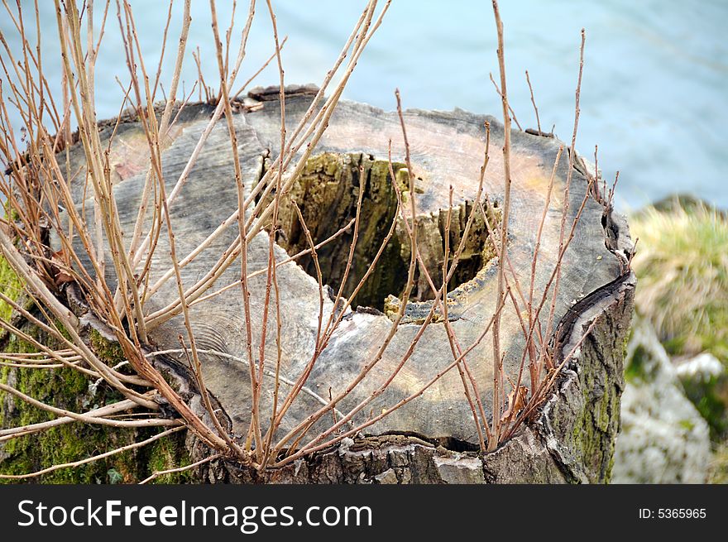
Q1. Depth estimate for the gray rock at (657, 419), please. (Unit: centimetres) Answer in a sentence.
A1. As far as I can tell, the gray rock at (657, 419) is 164 cm from the camera.

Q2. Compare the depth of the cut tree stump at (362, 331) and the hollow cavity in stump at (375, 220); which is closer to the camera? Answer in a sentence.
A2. Between the cut tree stump at (362, 331) and the hollow cavity in stump at (375, 220), the one more in the foreground is the cut tree stump.

